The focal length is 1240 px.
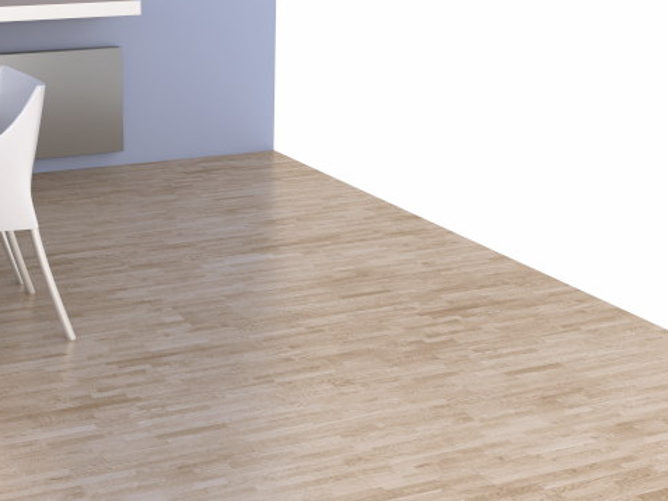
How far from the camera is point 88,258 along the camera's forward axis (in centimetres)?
460

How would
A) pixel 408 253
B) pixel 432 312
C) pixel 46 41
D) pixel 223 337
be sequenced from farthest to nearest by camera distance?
pixel 46 41, pixel 408 253, pixel 432 312, pixel 223 337

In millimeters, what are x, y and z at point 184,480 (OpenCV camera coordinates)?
(-358, 552, 2943)

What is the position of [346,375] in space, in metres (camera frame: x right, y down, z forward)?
(0.03, 0.36, 3.60)

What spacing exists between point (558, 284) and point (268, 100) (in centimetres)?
238

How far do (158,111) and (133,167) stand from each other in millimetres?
310

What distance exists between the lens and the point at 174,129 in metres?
6.16

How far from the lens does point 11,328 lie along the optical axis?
3.88 metres

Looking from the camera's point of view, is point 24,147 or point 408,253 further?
point 408,253

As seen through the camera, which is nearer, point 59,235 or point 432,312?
point 432,312

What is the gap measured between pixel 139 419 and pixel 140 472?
1.00 feet

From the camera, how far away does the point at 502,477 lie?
3032 millimetres

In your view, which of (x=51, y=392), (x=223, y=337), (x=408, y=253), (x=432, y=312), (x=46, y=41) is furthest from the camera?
(x=46, y=41)

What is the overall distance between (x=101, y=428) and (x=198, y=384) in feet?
1.27

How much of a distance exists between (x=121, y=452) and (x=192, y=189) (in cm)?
268

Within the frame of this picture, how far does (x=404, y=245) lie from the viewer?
16.0 ft

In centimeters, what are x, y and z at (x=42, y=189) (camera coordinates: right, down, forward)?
(-133, -28, 557)

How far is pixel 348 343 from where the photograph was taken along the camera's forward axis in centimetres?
385

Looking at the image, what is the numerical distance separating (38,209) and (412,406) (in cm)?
243

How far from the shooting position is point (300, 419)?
3.31 m

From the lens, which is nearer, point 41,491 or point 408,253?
point 41,491

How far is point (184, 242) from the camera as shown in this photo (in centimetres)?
483

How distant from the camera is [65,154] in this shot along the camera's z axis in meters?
5.84
